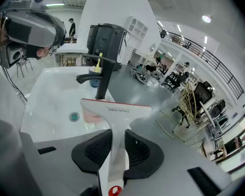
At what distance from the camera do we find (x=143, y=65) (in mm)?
3332

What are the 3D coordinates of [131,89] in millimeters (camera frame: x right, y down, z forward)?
(189, -188, 1381)

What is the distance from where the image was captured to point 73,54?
731mm

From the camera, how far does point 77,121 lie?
277 millimetres

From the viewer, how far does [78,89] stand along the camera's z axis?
38.4cm

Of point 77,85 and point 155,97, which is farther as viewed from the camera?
point 155,97

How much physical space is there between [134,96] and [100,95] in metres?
1.046

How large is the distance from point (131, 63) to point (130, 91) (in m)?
2.126

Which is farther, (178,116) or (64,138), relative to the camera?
(178,116)

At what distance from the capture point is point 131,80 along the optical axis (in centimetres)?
167.3

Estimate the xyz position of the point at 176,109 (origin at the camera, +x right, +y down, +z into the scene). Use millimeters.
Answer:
(1371, 287, 1407)

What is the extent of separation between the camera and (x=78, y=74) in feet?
1.211

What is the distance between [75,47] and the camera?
2.331 ft

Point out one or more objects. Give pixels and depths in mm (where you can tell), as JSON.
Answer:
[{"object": "squeegee", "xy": [115, 113]}, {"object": "white sink", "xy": [58, 99], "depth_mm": 286}]

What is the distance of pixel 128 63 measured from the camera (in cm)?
277.8

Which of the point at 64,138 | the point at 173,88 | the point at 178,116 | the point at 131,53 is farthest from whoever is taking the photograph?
the point at 173,88

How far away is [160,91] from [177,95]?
137.4cm

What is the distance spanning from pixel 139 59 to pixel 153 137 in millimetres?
2844
